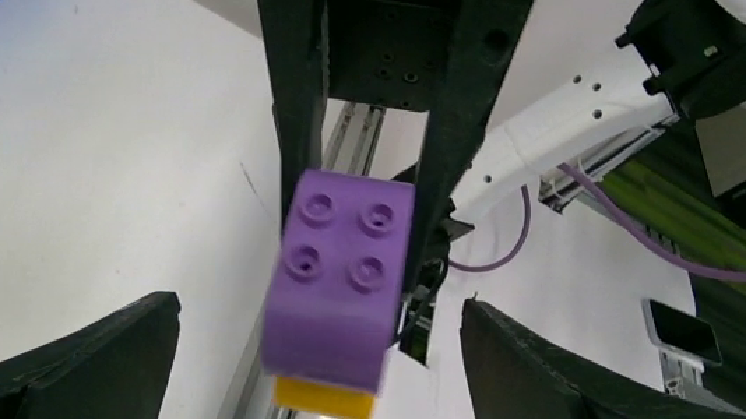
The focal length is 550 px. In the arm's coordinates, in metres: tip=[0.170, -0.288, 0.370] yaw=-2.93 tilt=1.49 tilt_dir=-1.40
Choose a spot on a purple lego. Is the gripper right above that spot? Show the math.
Purple lego: at (333, 299)
Going straight down, the gripper lands at: (315, 309)
Gap right in the image ≈ -0.001 m
Gap up in the image ≈ -0.006 m
Image right, in the arm's axes = (cos(yaw), sin(yaw)) = (cos(-2.93), sin(-2.93)) = (-0.978, -0.210)
Image up, in the arm's axes = (-sin(yaw), cos(yaw)) = (0.210, -0.978)
Move = gap right · image right + gap up · image up = -0.001 · (-0.978, -0.210) + (-0.006) · (0.210, -0.978) = (0.000, 0.006) m
Target = tip + move = (0.170, -0.288) + (0.000, 0.006) = (0.170, -0.282) m
Distance to move = √(0.000² + 0.006²) = 0.006 m
Lined up (within 0.02 m)? 0.006 < 0.02, so yes
